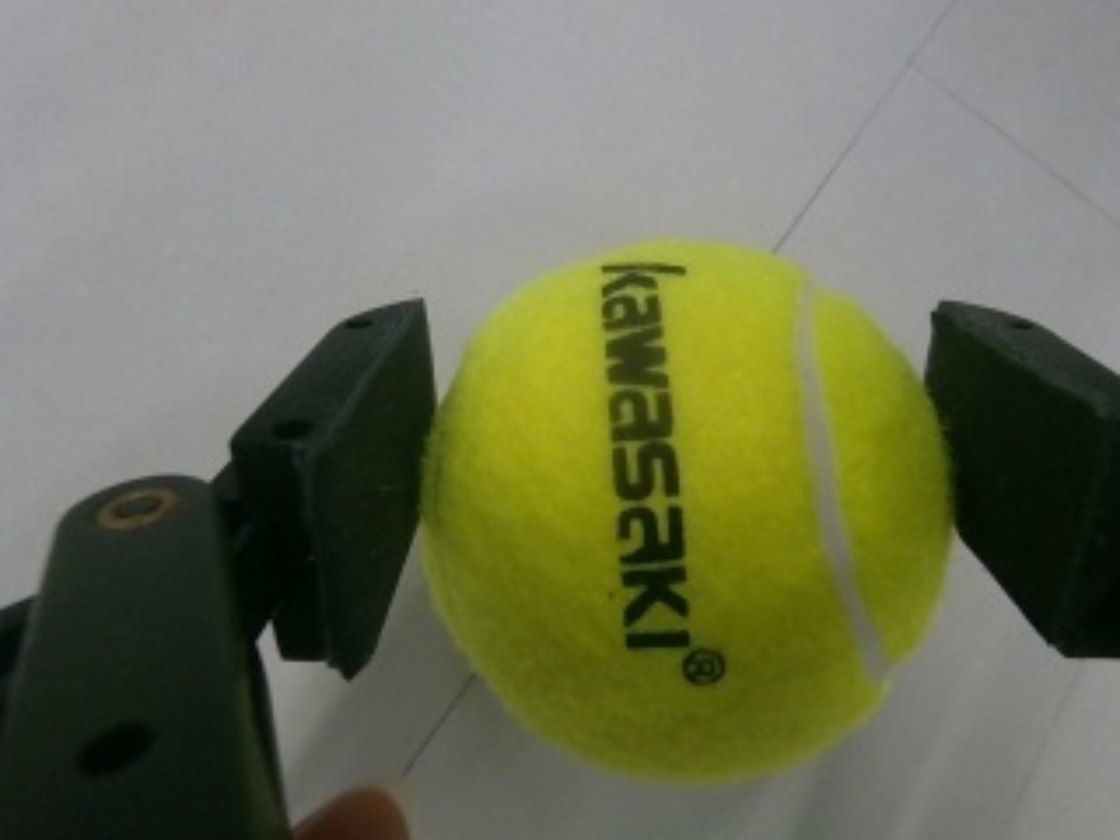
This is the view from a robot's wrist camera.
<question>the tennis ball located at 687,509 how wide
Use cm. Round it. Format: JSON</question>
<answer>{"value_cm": 5}</answer>
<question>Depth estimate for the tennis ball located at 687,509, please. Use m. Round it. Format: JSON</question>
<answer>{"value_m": 0.06}</answer>
